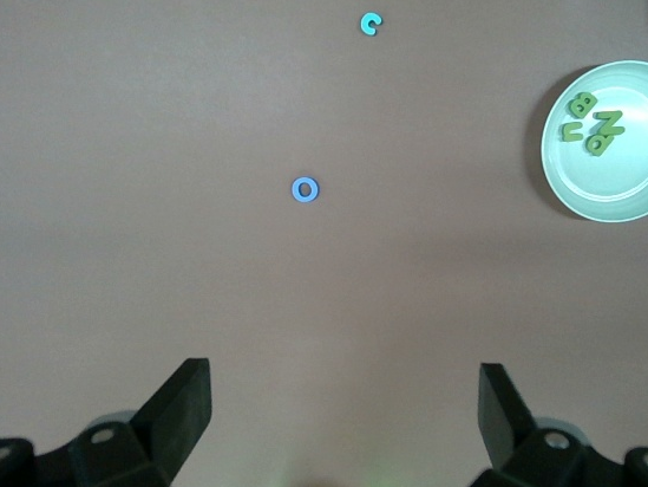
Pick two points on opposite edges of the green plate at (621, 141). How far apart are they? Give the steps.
Physical size: about 19.6 cm
Edge pixels: (621, 62), (621, 221)
Apparent size = 221 - 62 = 159 px
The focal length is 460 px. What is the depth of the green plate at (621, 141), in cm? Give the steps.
Distance from the camera = focal length * physical size / apparent size = 460 * 19.6 / 159 = 56.7 cm
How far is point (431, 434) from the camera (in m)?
0.668
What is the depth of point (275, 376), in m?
0.648
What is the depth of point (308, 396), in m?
0.654
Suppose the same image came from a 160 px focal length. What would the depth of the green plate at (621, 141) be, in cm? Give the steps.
Distance from the camera = focal length * physical size / apparent size = 160 * 19.6 / 159 = 19.7 cm
